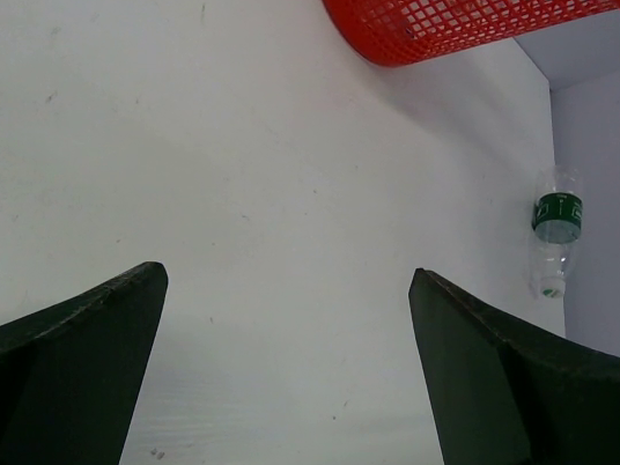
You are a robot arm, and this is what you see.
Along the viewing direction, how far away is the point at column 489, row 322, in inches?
roughly 4in
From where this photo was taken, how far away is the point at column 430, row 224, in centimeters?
roughly 51cm
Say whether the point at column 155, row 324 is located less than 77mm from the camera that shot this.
no
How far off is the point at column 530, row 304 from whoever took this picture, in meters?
roughly 0.68m
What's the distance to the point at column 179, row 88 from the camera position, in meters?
roughly 0.30m
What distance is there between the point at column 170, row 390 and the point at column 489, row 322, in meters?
roughly 0.23m
